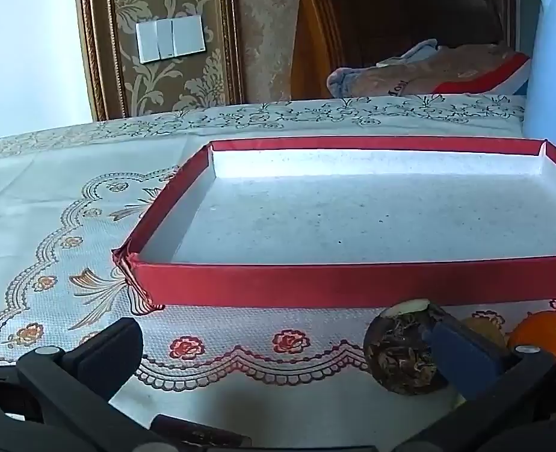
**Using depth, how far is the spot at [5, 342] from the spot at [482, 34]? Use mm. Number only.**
2615

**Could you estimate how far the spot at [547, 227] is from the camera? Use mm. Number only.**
296

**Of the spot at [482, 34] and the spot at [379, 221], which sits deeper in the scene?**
spot at [482, 34]

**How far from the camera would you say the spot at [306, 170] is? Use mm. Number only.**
398

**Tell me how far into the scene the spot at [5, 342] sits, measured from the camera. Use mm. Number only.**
226

